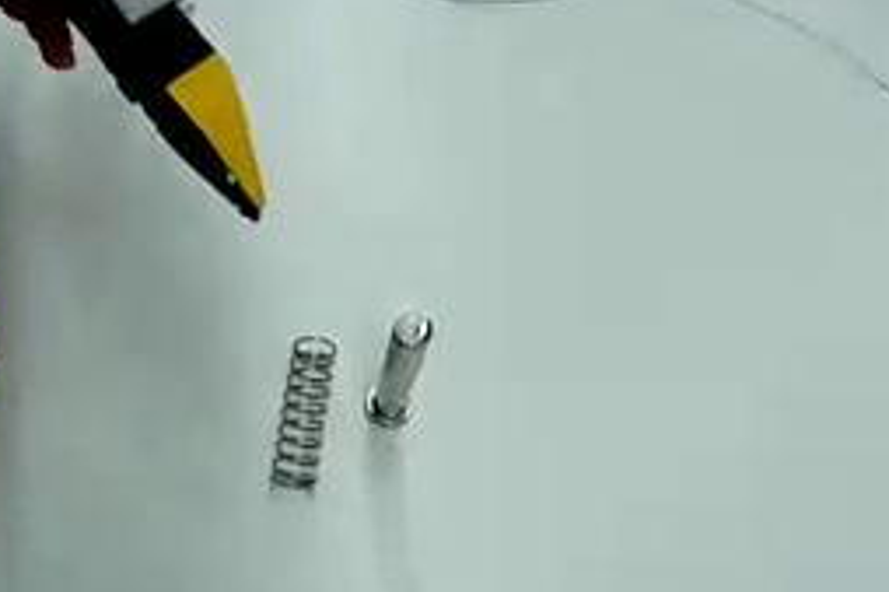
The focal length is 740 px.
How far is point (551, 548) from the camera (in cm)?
24.8
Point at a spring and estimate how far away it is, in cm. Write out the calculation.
Pixel: (309, 387)
Edge pixels: (292, 489), (317, 337)
Apparent span = √((317 - 292)² + (489 - 337)²) = 154 px
Physical span ≈ 5.4 cm
Depth = focal length × physical span / apparent span = 740 × 5.4 / 154 = 25.9 cm
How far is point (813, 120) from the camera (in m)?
0.384
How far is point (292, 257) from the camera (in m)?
0.283
